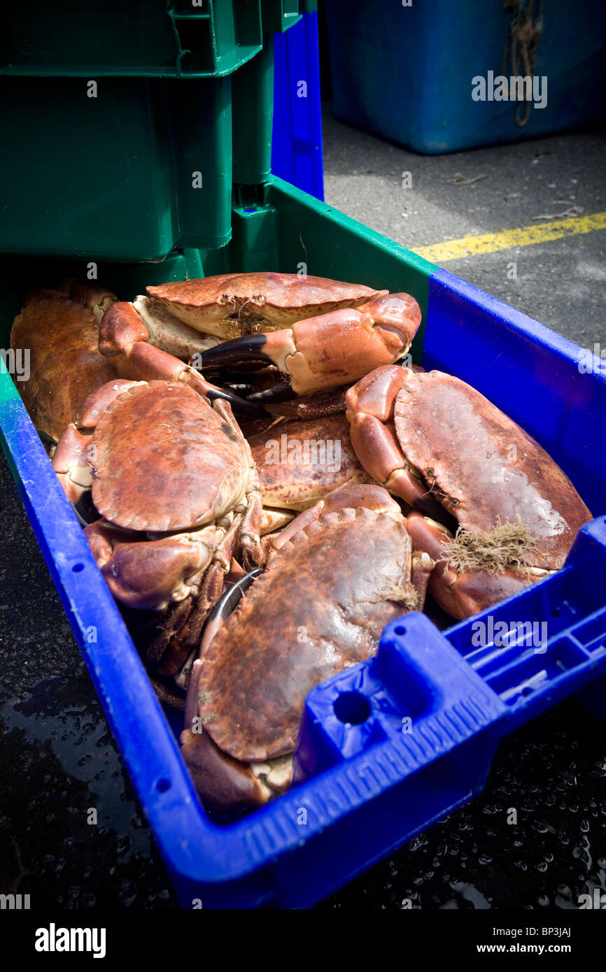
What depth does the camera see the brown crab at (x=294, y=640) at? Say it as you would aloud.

forty-seven centimetres

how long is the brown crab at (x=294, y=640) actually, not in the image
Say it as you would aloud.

twenty centimetres

